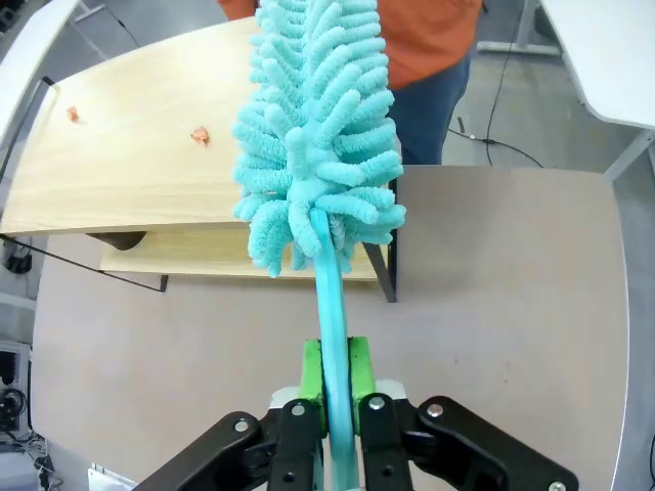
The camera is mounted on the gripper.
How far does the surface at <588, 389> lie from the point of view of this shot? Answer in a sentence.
The distance between the lens and the surface at <588, 389> is 15.4 inches.

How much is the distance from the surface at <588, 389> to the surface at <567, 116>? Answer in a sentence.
The distance from the surface at <588, 389> to the surface at <567, 116> is 54.5 inches.

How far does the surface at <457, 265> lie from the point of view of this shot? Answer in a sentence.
The range from the camera to the surface at <457, 265> is 19.6 inches.

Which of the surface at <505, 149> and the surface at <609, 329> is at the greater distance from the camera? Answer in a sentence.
Looking at the surface at <505, 149> and the surface at <609, 329>, the one further back is the surface at <505, 149>.

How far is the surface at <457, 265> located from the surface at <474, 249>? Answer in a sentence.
A string stretched from the surface at <457, 265> to the surface at <474, 249> would measure 1.3 inches.

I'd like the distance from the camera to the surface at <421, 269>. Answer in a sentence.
Measured from the camera, the surface at <421, 269> is 20.1 inches away.

